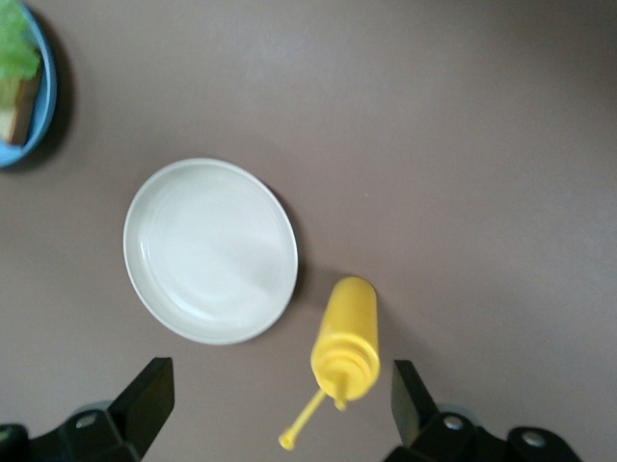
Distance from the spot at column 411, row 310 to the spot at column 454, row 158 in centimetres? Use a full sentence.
The straight-line distance between the spot at column 454, row 158 and the spot at column 411, row 310 is 15.7 cm.
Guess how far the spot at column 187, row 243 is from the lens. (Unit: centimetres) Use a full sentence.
The image puts the spot at column 187, row 243 at a depth of 41.6 cm.
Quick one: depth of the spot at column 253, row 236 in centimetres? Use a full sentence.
The spot at column 253, row 236 is at a depth of 39.9 cm.
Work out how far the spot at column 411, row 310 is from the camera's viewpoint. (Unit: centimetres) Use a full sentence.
The spot at column 411, row 310 has a depth from the camera of 38.3 cm.
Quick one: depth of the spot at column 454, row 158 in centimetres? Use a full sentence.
From where the picture was taken, the spot at column 454, row 158 is about 35.0 cm away.
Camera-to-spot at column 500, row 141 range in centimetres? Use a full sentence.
The spot at column 500, row 141 lies at roughly 34.0 cm from the camera.
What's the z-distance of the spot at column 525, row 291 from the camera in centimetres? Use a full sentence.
Measured from the camera, the spot at column 525, row 291 is 35.7 cm away.
